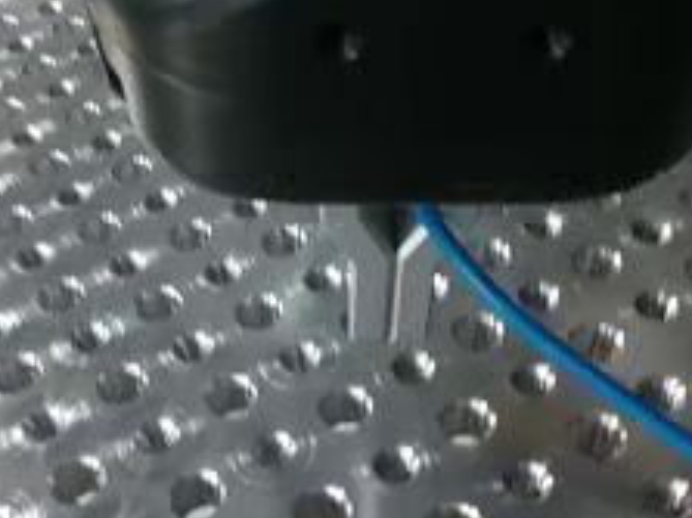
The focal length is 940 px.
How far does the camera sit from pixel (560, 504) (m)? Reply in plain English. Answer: Maybe 0.141 m.
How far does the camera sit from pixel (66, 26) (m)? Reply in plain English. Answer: Maybe 0.263 m.
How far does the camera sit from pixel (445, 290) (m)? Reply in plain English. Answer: Maybe 0.176 m.
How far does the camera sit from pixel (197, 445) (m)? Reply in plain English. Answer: Maybe 0.154 m.
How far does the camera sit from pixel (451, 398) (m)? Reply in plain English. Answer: Maybe 0.157 m.
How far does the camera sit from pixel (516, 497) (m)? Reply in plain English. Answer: Maybe 0.143 m.
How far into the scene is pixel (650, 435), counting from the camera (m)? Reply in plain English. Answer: That's 0.149 m.
